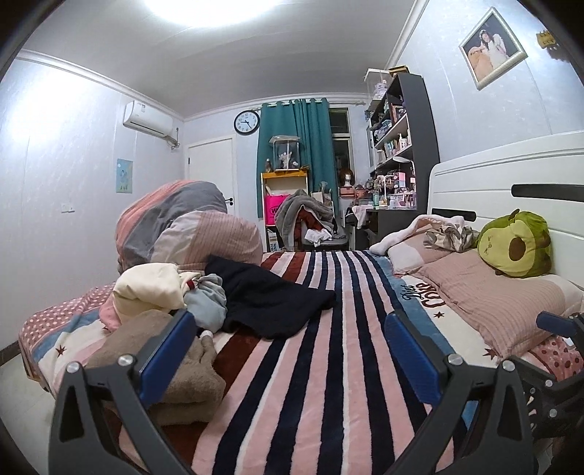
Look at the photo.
**Question:** Range to the striped bed blanket seen at (329, 365) (inches)? Digits only.
**Answer:** 16.0

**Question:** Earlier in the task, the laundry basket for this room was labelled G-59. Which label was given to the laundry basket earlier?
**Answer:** G-59

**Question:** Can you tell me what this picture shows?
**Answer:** A bedroom seen over a large bed strewn with pillows, blankets and clothes, with a desk, shelves and a curtained window at the far end and black gripper parts with blue pads in the foreground.

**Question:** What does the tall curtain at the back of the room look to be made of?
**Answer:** Teal fabric

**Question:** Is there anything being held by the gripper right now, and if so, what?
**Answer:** Nothing, it looks empty

